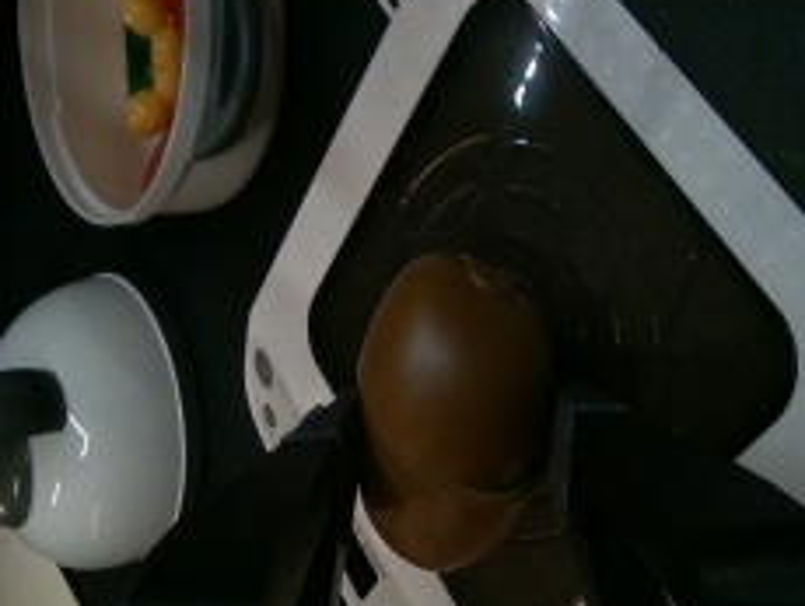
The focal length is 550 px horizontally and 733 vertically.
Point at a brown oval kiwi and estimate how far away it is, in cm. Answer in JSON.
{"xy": [453, 404], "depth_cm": 11.5}
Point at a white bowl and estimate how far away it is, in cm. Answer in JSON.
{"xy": [78, 474], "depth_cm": 24.7}
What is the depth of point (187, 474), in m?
0.268
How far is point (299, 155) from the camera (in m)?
0.233
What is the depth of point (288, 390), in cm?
21.7
